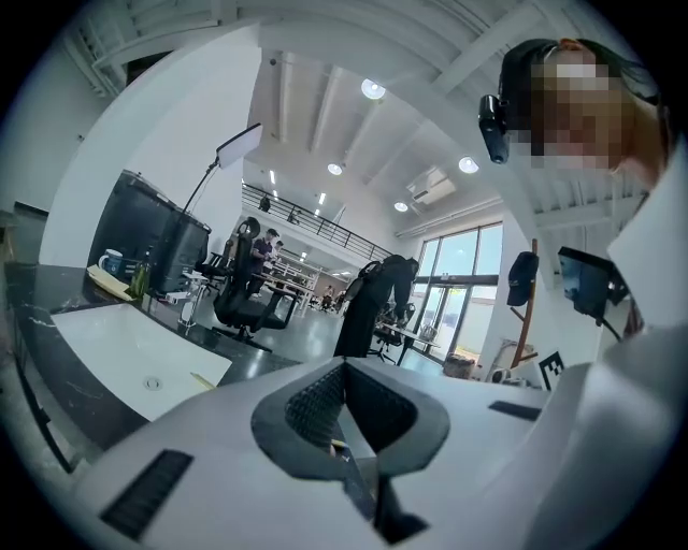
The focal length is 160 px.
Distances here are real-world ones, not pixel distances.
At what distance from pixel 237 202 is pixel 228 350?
4.262 meters

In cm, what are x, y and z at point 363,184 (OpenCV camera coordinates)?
(93.1, -406.4, 654.4)

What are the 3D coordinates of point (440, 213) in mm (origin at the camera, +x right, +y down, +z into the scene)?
(3417, -2220, 4983)

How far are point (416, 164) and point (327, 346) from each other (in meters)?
5.879

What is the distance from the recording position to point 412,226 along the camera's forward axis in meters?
6.319

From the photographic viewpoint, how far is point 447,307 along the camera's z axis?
4414mm

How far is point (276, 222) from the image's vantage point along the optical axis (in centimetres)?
578.3

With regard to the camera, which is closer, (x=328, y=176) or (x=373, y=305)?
(x=373, y=305)

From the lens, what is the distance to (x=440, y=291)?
4.892 meters

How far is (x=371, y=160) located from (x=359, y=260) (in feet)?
12.747

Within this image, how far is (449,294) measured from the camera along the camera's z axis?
4507mm

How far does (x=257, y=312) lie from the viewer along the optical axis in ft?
4.192

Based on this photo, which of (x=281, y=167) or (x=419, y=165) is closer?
(x=419, y=165)

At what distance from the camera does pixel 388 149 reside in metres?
4.524

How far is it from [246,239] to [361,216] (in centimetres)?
643.7

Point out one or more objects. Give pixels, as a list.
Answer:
- sink (124, 359)

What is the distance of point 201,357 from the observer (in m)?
0.334

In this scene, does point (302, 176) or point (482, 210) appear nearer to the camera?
point (482, 210)
